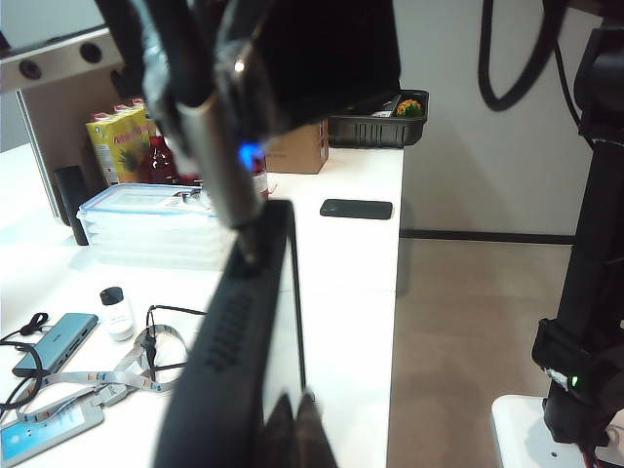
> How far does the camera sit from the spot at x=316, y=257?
0.84 m
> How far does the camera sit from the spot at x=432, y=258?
2.20 m
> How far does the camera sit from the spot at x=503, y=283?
1.98 m
